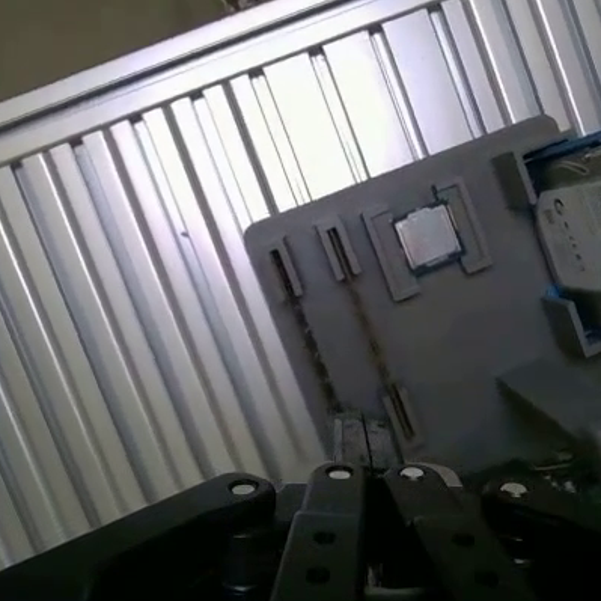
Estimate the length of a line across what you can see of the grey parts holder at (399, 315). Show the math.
Actual size ~ 16.7 cm
Opposite edges: (297, 376), (549, 283)
Size in the image = sqrt((549 - 297)**2 + (376 - 283)**2) = 269 px
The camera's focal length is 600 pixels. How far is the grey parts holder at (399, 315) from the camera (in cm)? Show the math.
Depth = focal length * actual size / size in the image = 600 * 16.7 / 269 = 37.2 cm
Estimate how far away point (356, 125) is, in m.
0.37
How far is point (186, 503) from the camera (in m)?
0.10
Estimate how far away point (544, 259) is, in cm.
37.0
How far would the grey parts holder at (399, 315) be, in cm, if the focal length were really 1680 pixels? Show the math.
Depth = focal length * actual size / size in the image = 1680 * 16.7 / 269 = 104.3 cm
